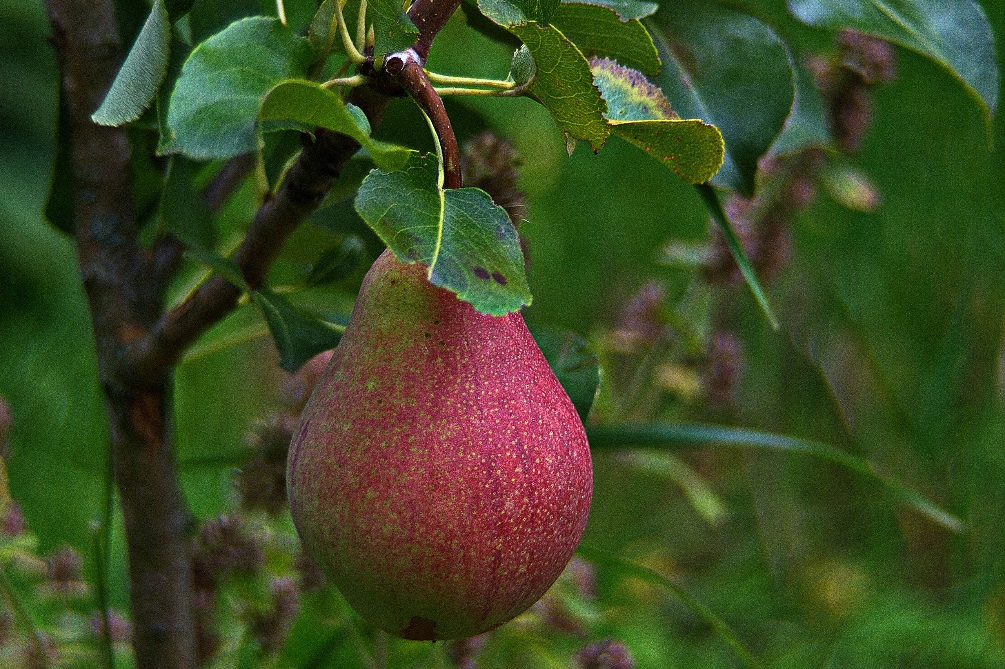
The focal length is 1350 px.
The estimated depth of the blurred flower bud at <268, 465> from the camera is 0.420 m.
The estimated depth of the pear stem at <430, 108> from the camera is 0.281 m.
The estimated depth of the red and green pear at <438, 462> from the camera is 0.280 m.
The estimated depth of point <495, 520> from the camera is 0.282 m.
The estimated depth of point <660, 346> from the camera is 0.604 m.
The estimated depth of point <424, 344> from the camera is 0.297 m.
